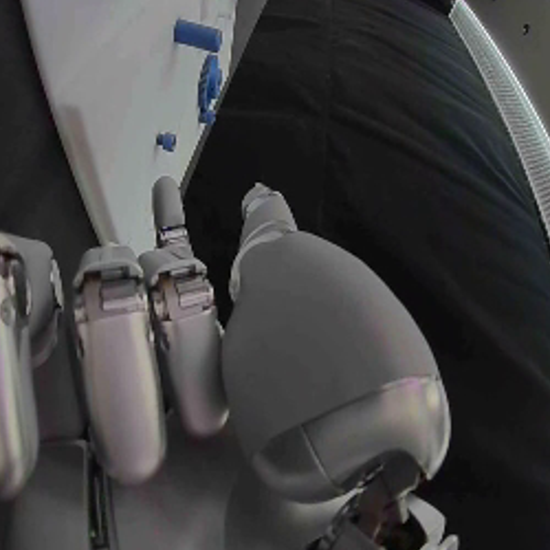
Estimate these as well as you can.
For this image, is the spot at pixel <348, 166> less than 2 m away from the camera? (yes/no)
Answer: Yes.
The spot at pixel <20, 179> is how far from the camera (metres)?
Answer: About 0.101 m.
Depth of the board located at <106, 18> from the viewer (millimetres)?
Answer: About 115 mm.
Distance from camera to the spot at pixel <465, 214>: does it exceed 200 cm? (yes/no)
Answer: No.
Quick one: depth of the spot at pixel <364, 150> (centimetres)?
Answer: About 115.3 cm.
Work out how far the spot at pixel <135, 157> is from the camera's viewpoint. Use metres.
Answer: About 0.184 m.
